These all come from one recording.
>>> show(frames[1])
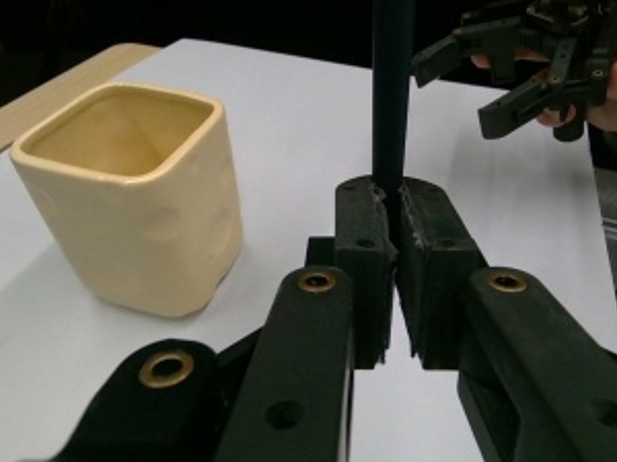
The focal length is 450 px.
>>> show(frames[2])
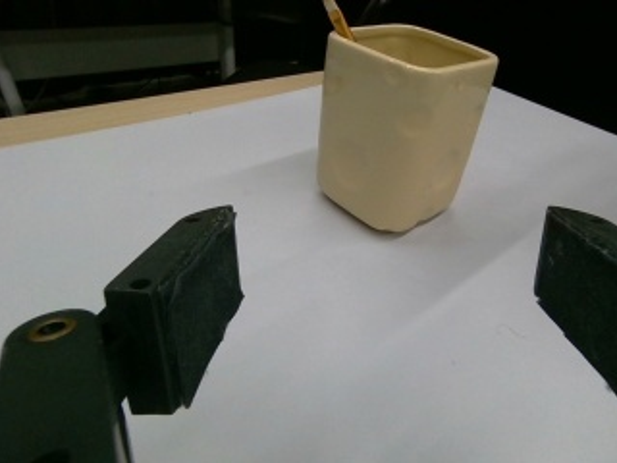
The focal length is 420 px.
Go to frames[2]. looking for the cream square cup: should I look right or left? right
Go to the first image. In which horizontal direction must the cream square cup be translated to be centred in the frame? right
